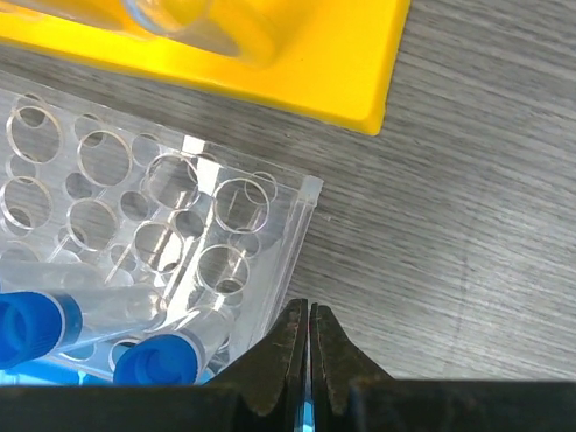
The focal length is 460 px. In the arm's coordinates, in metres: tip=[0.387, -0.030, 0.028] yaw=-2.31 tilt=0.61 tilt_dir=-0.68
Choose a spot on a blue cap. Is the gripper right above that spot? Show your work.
Blue cap: pixel (11, 329)
Where the gripper would land: (308, 297)
Error right in the image ≈ -0.070 m
Error up in the image ≈ 0.009 m, ignoring height (the point only appears below the landing spot because of the viewpoint)
Image right, in the arm's axes = (cos(yaw), sin(yaw)) = (cos(-2.31), sin(-2.31)) = (-0.674, -0.739)
Image up, in the arm's axes = (-sin(yaw), cos(yaw)) = (0.739, -0.674)
Move = error right × image right + error up × image up = -0.070 × (-0.674, -0.739) + 0.009 × (0.739, -0.674) = (0.054, 0.046) m
Goal = tip + move = (0.387, -0.030) + (0.054, 0.046) = (0.441, 0.016) m
Length of the move = √(0.054² + 0.046²) = 0.071 m
Lined up (within 0.02 m)? 0.071 ≥ 0.02, so no
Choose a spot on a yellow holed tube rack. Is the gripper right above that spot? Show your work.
Yellow holed tube rack: pixel (306, 46)
Where the gripper would land: (308, 297)
Error right in the image ≈ 0.000 m
Error up in the image ≈ 0.079 m
Image right, in the arm's axes = (cos(yaw), sin(yaw)) = (cos(-2.31), sin(-2.31)) = (-0.674, -0.739)
Image up, in the arm's axes = (-sin(yaw), cos(yaw)) = (0.739, -0.674)
Move = error right × image right + error up × image up = 0.000 × (-0.674, -0.739) + 0.079 × (0.739, -0.674) = (0.058, -0.053) m
Goal = tip + move = (0.387, -0.030) + (0.058, -0.053) = (0.445, -0.083) m
Length of the move = √(0.058² + (-0.053)²) = 0.079 m
Lined up (within 0.02 m)? 0.079 ≥ 0.02, so no
